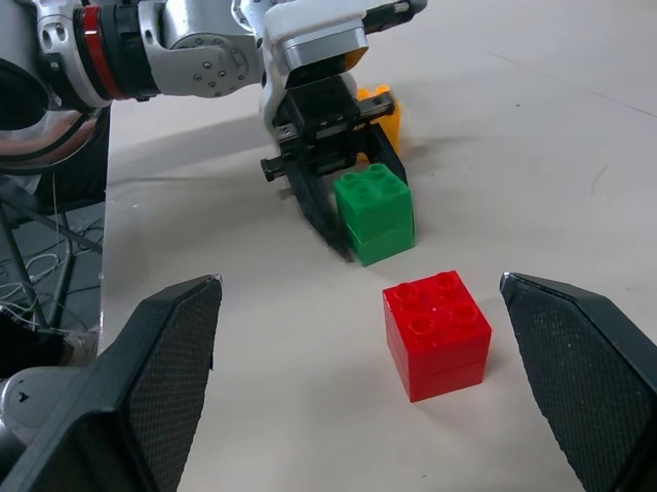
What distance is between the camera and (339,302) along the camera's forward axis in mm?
199

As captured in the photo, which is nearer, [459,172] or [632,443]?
[632,443]

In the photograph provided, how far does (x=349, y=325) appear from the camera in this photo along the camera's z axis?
0.19m

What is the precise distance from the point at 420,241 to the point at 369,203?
4.6 centimetres

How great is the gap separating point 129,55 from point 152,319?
239 mm

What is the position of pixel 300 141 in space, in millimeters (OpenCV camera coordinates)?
(-11, -58, 230)

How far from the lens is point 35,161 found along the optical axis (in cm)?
31.1

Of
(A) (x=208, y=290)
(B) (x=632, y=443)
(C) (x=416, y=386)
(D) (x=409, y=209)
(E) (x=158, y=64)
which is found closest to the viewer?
(B) (x=632, y=443)

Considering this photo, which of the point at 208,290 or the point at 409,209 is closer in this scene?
the point at 208,290

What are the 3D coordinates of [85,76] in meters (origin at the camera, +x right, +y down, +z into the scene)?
(-0.148, -0.106, 0.255)

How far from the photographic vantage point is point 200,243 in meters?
0.25

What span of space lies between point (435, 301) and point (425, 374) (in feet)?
0.09

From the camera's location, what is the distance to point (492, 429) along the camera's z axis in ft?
0.47

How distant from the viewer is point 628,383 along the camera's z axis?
2.40 inches

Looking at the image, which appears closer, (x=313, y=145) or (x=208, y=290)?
(x=208, y=290)

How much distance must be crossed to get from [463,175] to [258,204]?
0.13 m

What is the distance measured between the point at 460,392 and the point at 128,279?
19.2 centimetres

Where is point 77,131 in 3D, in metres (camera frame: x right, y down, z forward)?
(-0.187, -0.086, 0.311)

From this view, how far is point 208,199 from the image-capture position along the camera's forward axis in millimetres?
289

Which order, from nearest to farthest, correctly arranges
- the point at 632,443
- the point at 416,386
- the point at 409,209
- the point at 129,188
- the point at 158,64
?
the point at 632,443 → the point at 416,386 → the point at 409,209 → the point at 158,64 → the point at 129,188

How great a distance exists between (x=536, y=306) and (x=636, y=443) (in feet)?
0.10

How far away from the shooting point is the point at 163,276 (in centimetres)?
23.7

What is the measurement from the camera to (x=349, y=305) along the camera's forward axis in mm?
197
